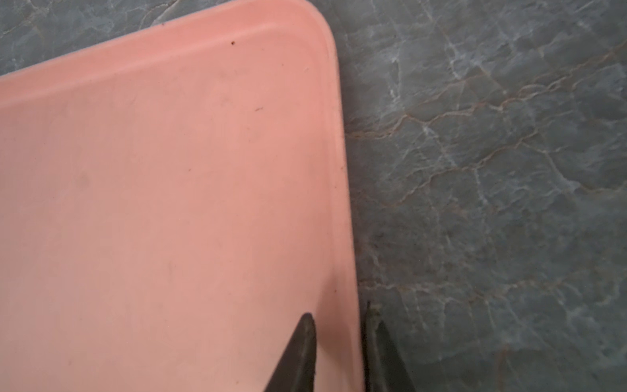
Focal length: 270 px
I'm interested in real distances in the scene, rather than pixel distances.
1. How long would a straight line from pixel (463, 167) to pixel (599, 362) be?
0.067 m
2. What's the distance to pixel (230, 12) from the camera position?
0.122 m
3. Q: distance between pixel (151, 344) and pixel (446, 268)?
0.125 m
